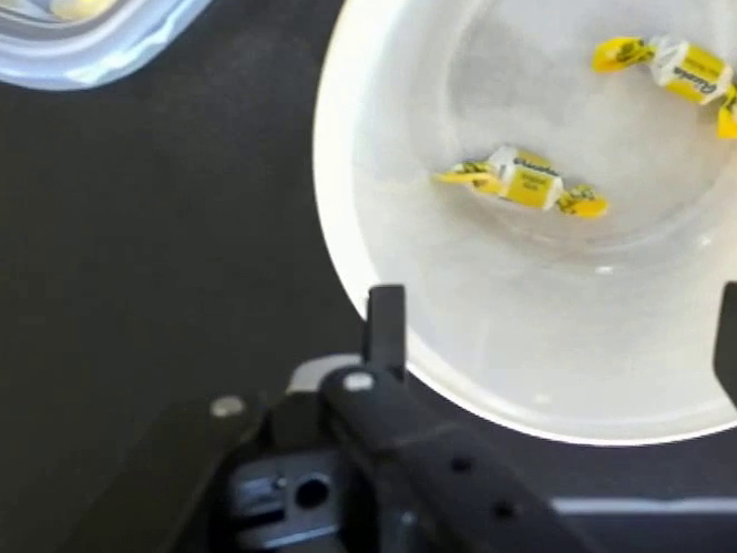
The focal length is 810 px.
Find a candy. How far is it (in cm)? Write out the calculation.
Location: (513, 177)
Edges: (465, 160), (608, 202)
Apparent size = sqrt((608 - 465)**2 + (202 - 160)**2) = 149 px
Actual size ~ 4.8 cm
Distance from the camera = focal length * actual size / apparent size = 810 * 4.8 / 149 = 26.1 cm
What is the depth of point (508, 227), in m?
0.264
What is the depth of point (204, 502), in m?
0.095
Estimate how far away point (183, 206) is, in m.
0.276
